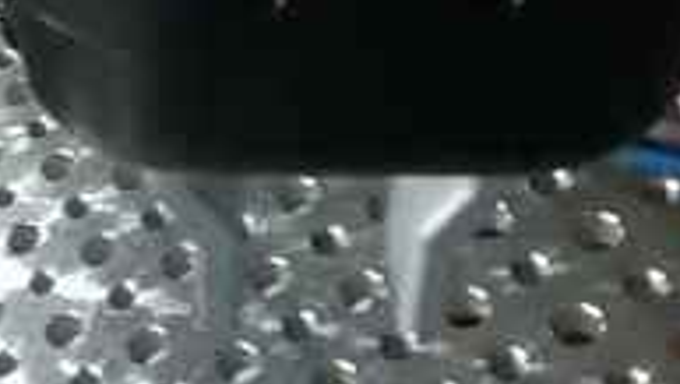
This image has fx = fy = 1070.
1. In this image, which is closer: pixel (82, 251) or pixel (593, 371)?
pixel (593, 371)
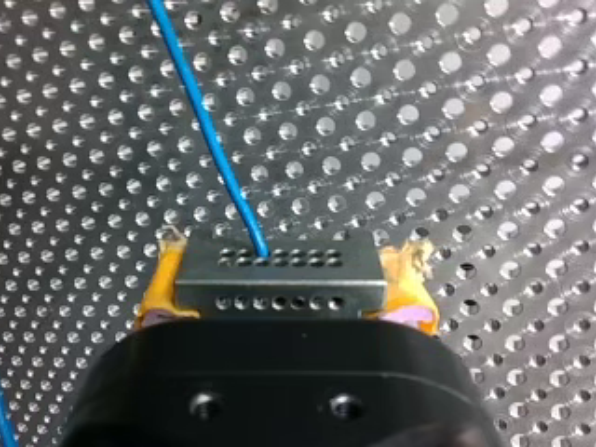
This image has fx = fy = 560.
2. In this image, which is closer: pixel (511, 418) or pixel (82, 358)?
pixel (511, 418)
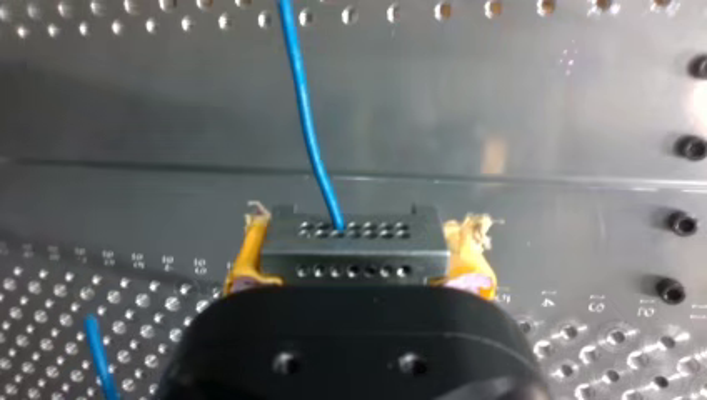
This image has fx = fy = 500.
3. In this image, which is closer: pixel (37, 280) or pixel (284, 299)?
pixel (284, 299)
